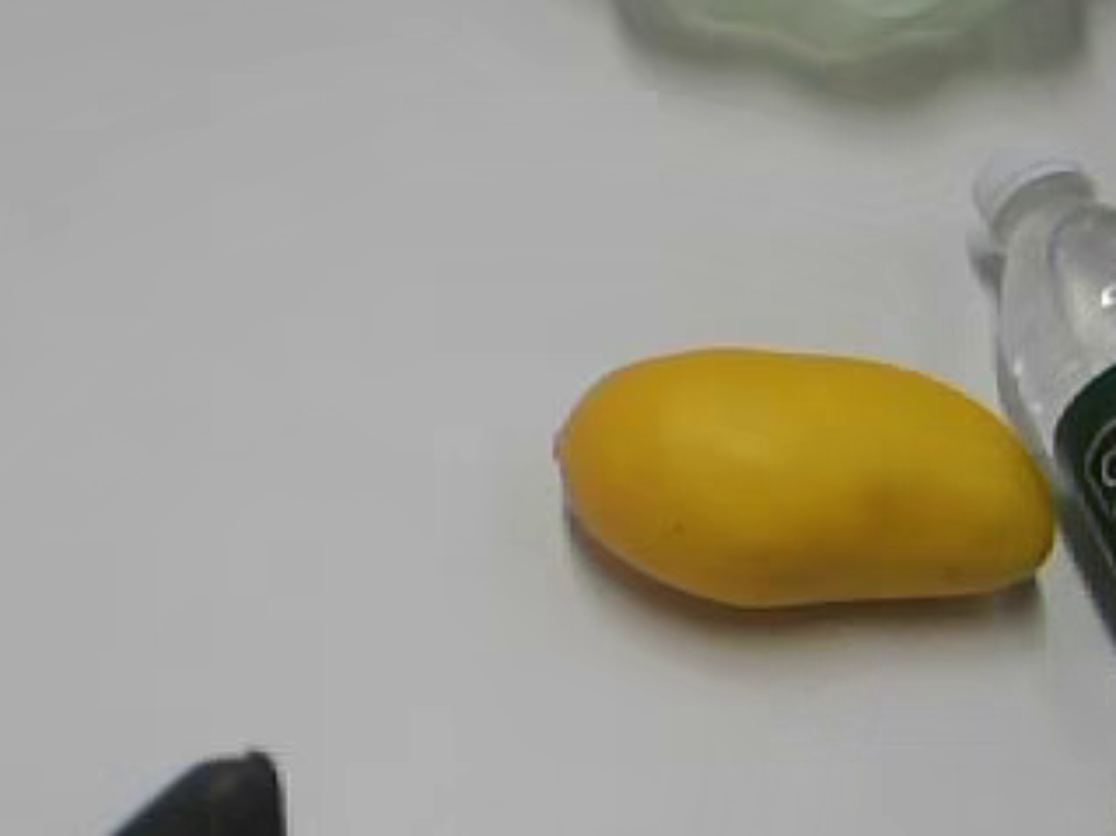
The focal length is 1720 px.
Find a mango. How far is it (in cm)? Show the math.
Pixel: (753, 480)
Opposite edges: (564, 479), (1040, 479)
Size in the image = 1040 − 564 = 476 px
Actual size ≈ 11.6 cm
Distance = focal length × actual size ÷ size in the image = 1720 × 11.6 ÷ 476 = 41.9 cm
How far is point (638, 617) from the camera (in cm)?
42.5
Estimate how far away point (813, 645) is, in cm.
42.4
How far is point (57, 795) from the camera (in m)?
0.38
